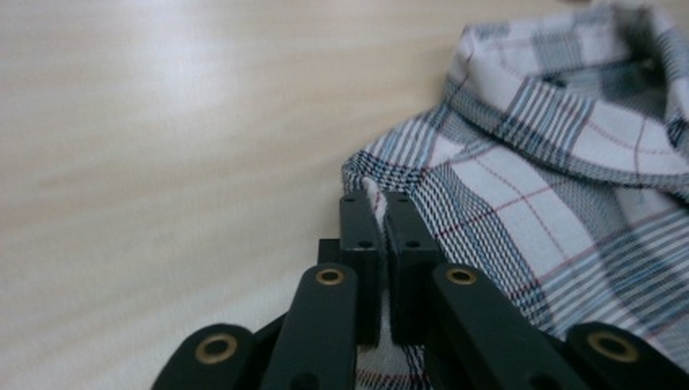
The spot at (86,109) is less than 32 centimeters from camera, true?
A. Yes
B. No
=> A. Yes
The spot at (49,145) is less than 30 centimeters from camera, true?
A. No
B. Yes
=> B. Yes
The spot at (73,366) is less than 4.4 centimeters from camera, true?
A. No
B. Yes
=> A. No
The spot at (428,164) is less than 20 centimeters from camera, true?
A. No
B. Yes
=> B. Yes
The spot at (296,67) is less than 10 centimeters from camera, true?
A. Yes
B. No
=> B. No
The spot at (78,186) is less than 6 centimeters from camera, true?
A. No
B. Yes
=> A. No
